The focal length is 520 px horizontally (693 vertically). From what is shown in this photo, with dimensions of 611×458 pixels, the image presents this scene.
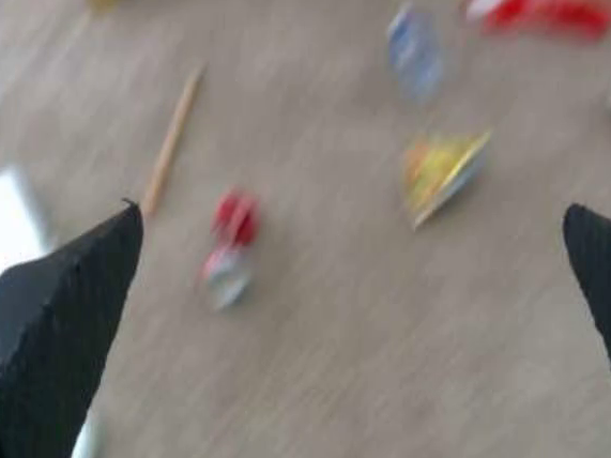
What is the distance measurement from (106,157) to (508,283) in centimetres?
55.3

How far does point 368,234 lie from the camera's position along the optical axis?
1.928 ft

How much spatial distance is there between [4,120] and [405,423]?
0.741 meters

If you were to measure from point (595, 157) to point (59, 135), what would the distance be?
2.472 feet

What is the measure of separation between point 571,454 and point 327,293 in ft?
0.823

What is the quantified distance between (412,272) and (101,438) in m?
0.333

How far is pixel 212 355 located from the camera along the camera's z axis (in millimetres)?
520

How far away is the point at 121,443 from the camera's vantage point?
0.475 metres

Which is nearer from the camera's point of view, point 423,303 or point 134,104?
point 423,303

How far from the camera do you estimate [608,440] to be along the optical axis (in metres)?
0.418

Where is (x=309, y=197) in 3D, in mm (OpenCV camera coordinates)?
(5, -30, 636)

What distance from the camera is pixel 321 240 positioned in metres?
0.591

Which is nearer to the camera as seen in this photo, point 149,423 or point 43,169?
point 149,423

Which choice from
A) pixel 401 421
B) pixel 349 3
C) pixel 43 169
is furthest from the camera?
pixel 349 3

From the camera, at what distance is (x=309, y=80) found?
2.585ft

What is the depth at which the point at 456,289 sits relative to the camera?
52.7 centimetres

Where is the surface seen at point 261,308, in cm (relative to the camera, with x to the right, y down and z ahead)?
(-4.7, 6.3, 54.5)

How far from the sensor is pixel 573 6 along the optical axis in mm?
747

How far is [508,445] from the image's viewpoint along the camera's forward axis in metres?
0.427

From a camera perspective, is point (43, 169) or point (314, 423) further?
point (43, 169)

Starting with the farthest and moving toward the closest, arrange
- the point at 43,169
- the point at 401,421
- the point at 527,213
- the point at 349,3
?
the point at 349,3 → the point at 43,169 → the point at 527,213 → the point at 401,421

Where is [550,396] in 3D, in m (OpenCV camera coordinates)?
(0.217, 0.111, 0.448)

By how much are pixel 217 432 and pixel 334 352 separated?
0.124 m
